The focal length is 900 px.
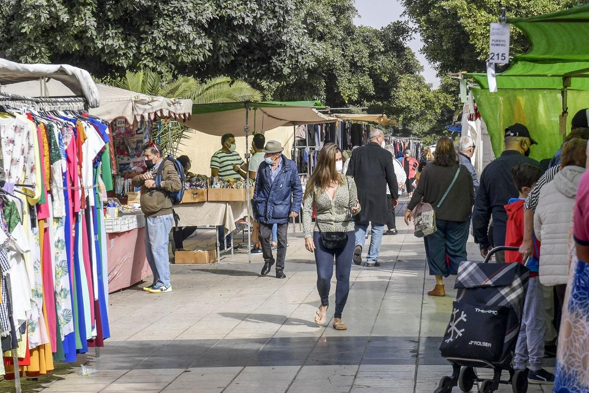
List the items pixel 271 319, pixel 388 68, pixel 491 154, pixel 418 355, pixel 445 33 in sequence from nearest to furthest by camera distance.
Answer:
pixel 418 355 < pixel 271 319 < pixel 491 154 < pixel 445 33 < pixel 388 68

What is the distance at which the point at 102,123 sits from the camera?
767cm

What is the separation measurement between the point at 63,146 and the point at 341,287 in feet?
10.2

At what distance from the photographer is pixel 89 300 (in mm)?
7233

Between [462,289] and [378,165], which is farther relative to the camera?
[378,165]

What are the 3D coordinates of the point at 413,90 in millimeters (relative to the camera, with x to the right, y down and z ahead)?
(6740, -5972, 50873)

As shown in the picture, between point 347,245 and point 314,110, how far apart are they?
8.73 m

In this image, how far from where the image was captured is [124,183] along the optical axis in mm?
13508

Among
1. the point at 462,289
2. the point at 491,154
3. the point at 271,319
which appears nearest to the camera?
the point at 462,289

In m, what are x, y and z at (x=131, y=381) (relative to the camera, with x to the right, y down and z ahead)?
(-1.25, 1.42, 7.03)

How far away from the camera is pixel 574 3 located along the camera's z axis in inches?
888

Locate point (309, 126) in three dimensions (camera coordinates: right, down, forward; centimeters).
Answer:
(46, -220, 2825)

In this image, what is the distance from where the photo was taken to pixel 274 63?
67.4 feet

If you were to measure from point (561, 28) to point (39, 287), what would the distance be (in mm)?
4297

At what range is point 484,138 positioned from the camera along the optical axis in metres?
23.0

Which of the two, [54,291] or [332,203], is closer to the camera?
[54,291]

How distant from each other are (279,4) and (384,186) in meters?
8.19

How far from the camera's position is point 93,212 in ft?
24.1

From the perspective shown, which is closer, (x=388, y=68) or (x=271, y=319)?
(x=271, y=319)

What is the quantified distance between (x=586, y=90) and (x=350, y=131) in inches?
1007

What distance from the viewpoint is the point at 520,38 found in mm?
35629

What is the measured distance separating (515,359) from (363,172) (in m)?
6.61

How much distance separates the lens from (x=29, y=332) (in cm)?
657
